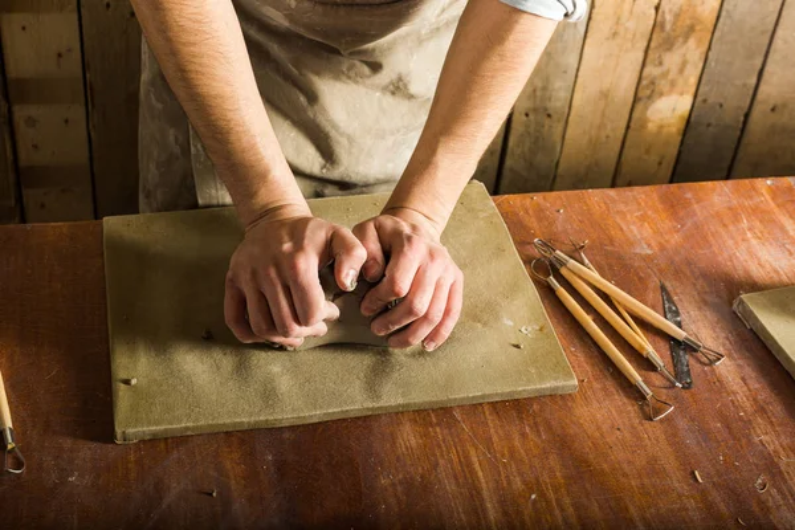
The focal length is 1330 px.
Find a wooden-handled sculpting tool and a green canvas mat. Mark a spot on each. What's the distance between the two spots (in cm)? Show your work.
Wooden-handled sculpting tool: pixel (626, 300), depth ≈ 124.6 cm
Green canvas mat: pixel (314, 378), depth ≈ 114.7 cm
Difference across the image ≈ 29.4 cm
Depth difference = 124.6 - 114.7 = 9.9 cm
Straight-line distance = √(difference across the image² + depth difference²) = √(29.4² + 9.9²) = 31.0 cm
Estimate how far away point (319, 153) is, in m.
1.38
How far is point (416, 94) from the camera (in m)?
1.40
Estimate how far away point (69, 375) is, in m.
1.15
